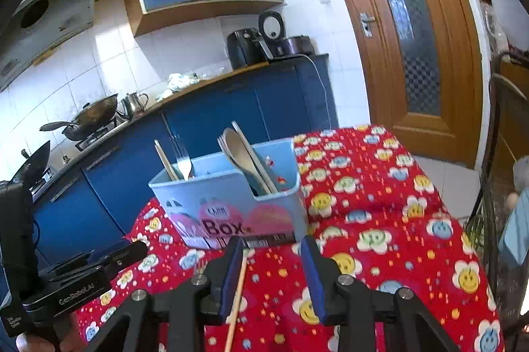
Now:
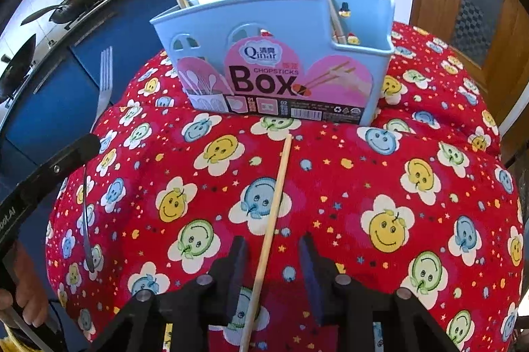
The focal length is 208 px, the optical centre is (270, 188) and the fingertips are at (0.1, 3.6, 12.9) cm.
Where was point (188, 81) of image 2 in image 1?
[179, 228]
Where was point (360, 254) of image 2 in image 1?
[294, 327]
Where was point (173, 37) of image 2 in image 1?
[165, 199]
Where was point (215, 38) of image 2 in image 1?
[190, 202]
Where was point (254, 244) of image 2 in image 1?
[225, 328]
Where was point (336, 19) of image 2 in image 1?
[263, 172]
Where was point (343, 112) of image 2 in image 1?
[281, 237]
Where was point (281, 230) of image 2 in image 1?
[241, 319]
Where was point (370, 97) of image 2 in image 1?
[294, 223]
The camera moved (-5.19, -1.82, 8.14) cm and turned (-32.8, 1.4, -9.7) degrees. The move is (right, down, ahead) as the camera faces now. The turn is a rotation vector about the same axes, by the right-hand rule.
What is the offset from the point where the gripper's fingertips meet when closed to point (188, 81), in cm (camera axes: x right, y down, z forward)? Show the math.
In image 1: (179, 228)
Lens distortion: too large to triangulate
Estimated depth ≈ 16.1 cm
Right of the camera ≈ -7.5 cm
Down from the camera ≈ -9.9 cm
Offset = (right, down, depth) - fingertips = (-7.5, -9.9, 16.1) - (0.1, 3.6, 12.9) = (-7.6, -13.5, 3.2) cm
Between the fingers? no
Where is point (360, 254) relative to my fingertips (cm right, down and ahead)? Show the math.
In image 1: (294, 327)
Lens distortion: too large to triangulate
Estimated depth ≈ 11.4 cm
Right of the camera ≈ 5.5 cm
Down from the camera ≈ 4.0 cm
Offset = (right, down, depth) - fingertips = (5.5, 4.0, 11.4) - (0.1, 3.6, 12.9) = (5.4, 0.4, -1.5) cm
Between the fingers? no
